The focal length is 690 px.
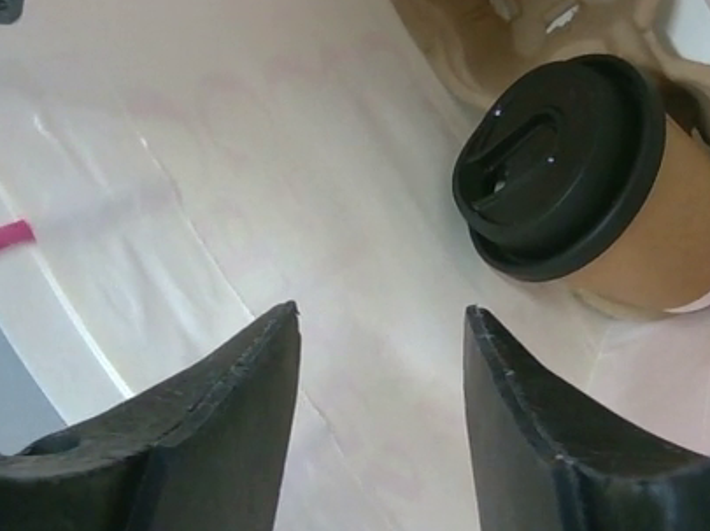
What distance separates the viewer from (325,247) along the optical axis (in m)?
0.219

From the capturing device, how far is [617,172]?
0.212 m

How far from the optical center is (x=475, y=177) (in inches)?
9.78

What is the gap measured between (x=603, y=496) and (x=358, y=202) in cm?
19.4

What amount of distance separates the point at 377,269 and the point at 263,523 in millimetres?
120

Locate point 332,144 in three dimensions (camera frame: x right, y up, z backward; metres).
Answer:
(-0.008, 0.041, -0.236)

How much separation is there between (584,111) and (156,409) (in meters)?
0.171

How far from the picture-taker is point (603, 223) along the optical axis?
0.213m

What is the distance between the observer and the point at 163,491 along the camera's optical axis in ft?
0.242

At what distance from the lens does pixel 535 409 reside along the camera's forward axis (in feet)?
0.293

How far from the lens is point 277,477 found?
13.2 cm

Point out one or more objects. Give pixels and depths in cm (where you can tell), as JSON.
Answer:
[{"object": "black lid", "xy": [556, 165], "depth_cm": 22.1}, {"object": "takeout coffee", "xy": [653, 235]}]

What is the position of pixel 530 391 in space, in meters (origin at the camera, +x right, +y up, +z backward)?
(0.025, -0.018, -0.096)

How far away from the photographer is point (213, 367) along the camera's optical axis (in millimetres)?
110

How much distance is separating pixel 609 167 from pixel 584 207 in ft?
0.049
